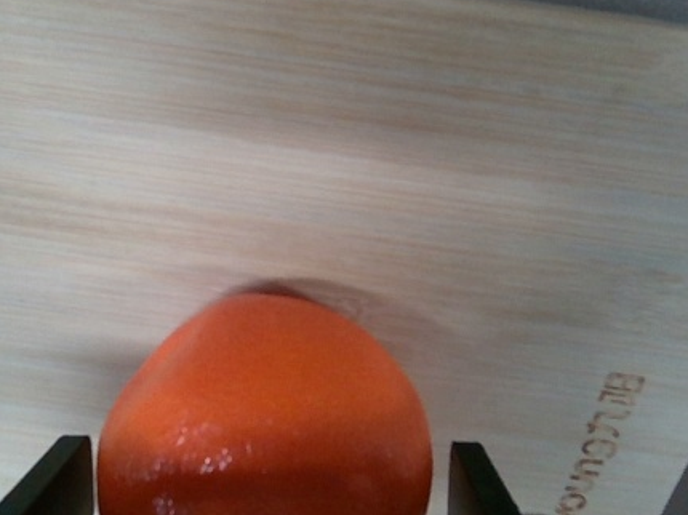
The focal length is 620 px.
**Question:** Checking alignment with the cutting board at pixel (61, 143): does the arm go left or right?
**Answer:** Left

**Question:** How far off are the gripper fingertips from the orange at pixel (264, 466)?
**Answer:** Approx. 52 millimetres

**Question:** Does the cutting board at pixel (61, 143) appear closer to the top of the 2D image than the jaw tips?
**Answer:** Yes

